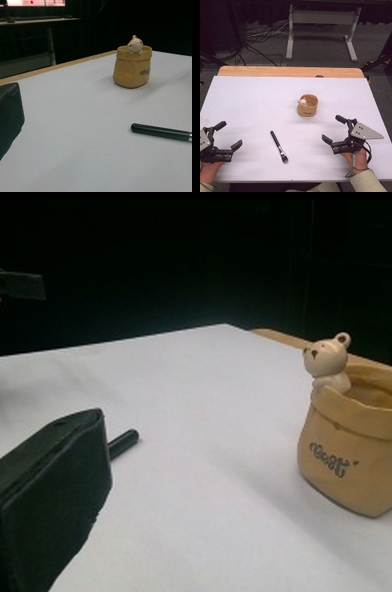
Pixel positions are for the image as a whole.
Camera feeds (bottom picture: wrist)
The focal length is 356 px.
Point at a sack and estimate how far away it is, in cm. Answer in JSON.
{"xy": [368, 442], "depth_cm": 20.7}
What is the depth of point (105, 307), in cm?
113.2
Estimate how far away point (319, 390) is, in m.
0.23
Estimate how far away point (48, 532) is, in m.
0.06
